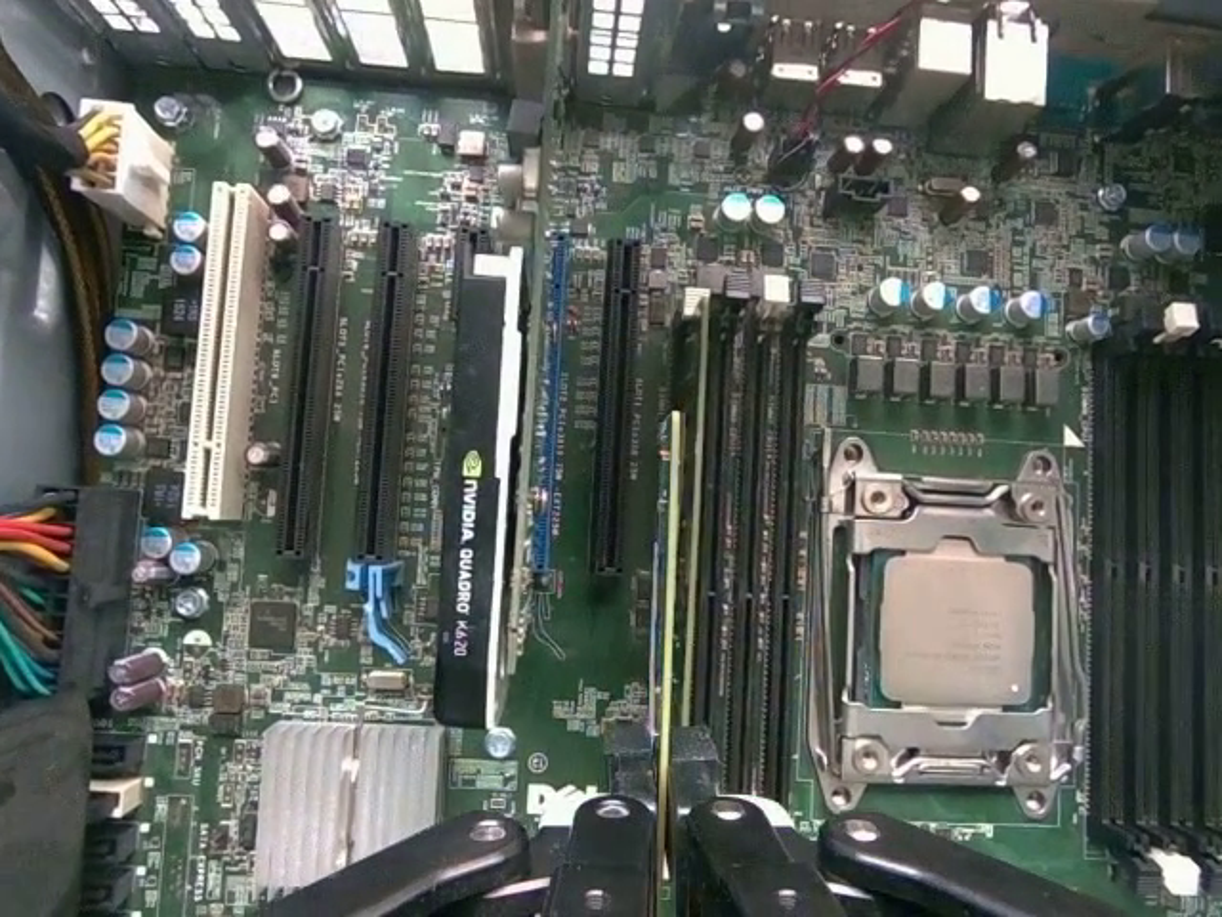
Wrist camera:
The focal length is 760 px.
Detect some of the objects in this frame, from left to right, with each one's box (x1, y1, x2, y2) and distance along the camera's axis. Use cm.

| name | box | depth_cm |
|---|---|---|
| white power connector | [71, 99, 174, 235] | 18.7 |
| green computer motherboard | [107, 75, 1211, 917] | 19.7 |
| silver metal heatsink | [254, 722, 445, 896] | 18.6 |

